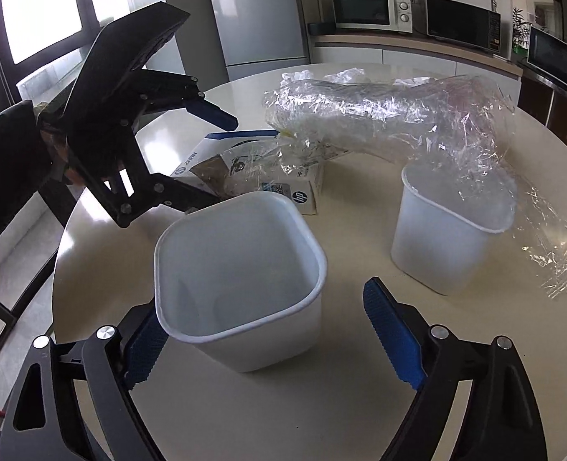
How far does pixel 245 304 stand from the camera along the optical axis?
0.140 meters

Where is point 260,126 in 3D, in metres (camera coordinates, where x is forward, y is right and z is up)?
(0.310, -0.029, 0.132)

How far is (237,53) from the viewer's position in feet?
3.930

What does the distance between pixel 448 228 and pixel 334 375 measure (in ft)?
0.288

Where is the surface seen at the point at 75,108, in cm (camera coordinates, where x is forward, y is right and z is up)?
(10.4, -12.6, 7.2)

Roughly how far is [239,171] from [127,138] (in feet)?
0.269

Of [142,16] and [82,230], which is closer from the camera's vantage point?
[142,16]

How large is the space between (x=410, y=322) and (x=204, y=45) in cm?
173.0

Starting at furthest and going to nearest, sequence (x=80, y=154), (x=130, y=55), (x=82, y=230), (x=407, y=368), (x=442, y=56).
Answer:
1. (x=442, y=56)
2. (x=82, y=230)
3. (x=80, y=154)
4. (x=130, y=55)
5. (x=407, y=368)

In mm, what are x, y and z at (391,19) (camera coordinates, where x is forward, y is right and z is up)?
(927, 597, 1104)

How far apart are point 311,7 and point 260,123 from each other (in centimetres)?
130.2

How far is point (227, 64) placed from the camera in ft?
4.160

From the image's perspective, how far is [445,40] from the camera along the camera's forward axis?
2.886ft

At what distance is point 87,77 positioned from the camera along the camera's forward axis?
9.2cm

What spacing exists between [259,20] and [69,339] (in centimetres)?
147.9

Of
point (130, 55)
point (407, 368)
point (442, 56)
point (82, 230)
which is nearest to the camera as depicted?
point (407, 368)

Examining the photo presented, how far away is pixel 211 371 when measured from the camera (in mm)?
118

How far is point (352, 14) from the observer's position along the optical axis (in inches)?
39.56

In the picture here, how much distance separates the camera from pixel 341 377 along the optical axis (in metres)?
0.110

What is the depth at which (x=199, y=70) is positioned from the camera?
130.7 cm

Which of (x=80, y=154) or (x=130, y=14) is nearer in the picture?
(x=130, y=14)

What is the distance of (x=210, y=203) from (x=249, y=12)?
140.0 centimetres

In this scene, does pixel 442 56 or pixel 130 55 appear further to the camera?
pixel 442 56
